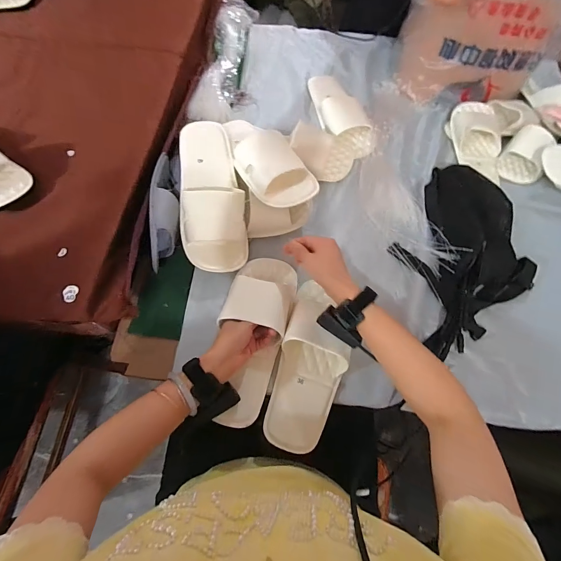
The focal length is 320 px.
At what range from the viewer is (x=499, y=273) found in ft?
1.887

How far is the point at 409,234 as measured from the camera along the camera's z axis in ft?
2.035

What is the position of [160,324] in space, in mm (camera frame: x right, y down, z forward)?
(-205, 75, 545)

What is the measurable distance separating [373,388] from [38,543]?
1.405 ft

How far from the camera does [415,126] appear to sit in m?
0.753

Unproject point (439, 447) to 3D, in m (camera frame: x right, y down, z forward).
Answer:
(0.178, 0.186, 0.358)

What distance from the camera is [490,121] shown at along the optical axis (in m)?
0.708

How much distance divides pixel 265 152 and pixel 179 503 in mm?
479

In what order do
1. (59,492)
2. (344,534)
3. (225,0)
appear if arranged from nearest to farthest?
(344,534) < (59,492) < (225,0)

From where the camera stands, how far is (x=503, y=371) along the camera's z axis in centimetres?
54.1

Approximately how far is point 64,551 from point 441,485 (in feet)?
1.116

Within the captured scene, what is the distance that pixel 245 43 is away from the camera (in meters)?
0.840

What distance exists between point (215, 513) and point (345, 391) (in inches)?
10.98

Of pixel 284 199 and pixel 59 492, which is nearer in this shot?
pixel 59 492

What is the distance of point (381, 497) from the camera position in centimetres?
66.4

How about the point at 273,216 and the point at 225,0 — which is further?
the point at 225,0

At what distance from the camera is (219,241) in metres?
0.543

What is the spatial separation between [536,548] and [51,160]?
77.1cm

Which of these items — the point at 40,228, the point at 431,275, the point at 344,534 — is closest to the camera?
the point at 344,534

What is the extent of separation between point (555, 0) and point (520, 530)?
2.898 feet

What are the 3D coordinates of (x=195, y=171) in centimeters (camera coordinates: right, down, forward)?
(-15.1, -19.4, 56.9)

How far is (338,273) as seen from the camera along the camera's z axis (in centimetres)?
43.7

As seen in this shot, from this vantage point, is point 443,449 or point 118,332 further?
point 118,332
